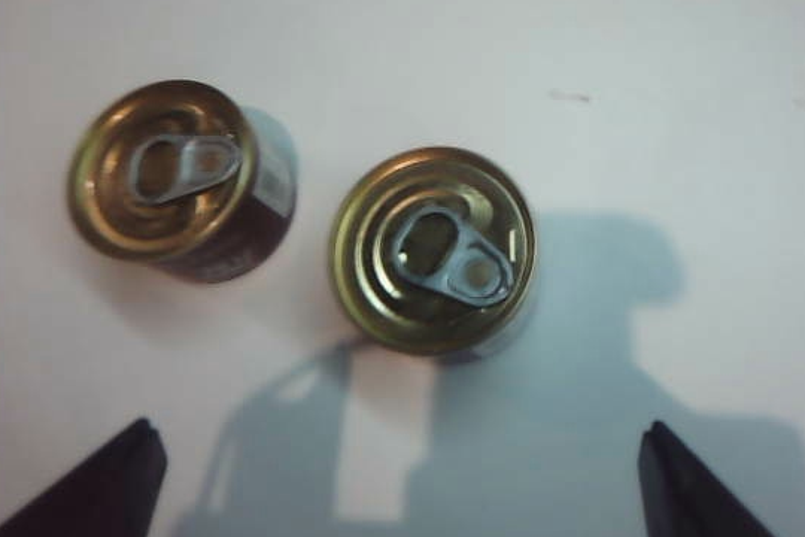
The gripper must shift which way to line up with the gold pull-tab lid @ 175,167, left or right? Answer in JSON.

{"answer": "left"}

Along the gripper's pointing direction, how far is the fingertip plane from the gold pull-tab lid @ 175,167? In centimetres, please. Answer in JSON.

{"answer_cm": 10.5}

